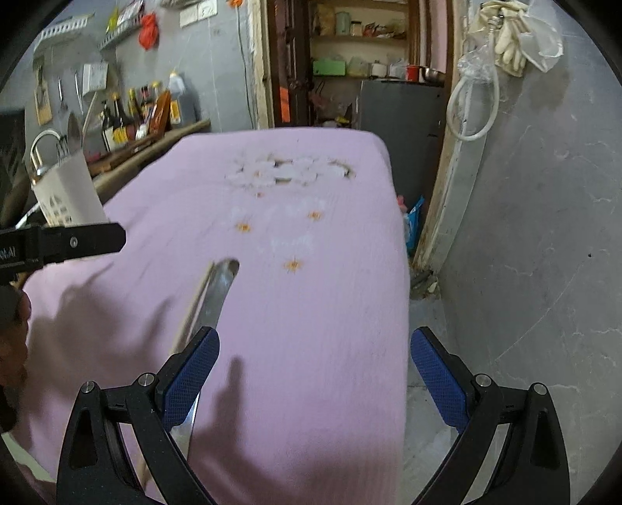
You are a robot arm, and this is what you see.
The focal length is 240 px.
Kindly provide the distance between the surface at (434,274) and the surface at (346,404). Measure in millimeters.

1159 millimeters

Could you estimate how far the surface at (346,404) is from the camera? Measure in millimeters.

110 millimeters

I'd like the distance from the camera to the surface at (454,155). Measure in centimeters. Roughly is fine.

70 centimeters

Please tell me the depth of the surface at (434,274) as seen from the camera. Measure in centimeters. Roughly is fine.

110 centimeters

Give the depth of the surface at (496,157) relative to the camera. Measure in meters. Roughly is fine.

0.55 meters

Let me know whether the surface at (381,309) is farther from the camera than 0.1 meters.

Yes

